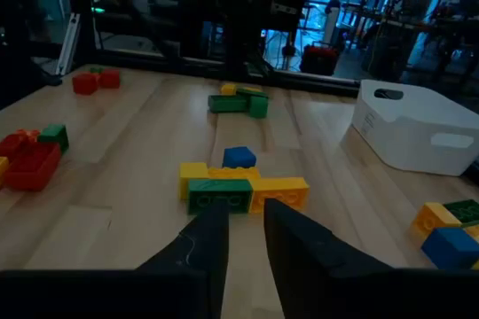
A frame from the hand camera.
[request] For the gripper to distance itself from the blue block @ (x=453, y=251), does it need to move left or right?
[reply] Left.
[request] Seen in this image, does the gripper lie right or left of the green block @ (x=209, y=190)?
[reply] Right.
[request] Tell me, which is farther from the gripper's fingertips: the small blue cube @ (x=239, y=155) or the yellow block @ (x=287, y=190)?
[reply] The small blue cube.
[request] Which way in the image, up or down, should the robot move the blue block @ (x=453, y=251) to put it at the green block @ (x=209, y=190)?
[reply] Up.
